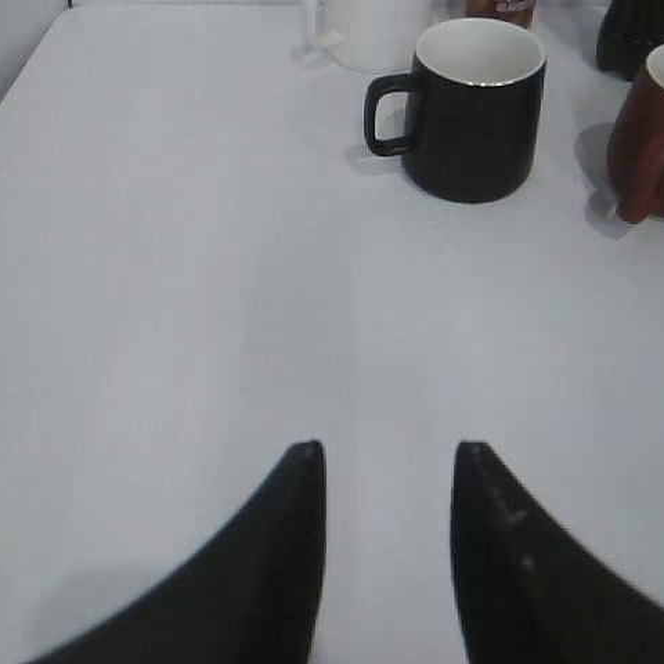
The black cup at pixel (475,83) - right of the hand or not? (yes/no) yes
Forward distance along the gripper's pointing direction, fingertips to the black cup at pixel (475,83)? 0.304 meters
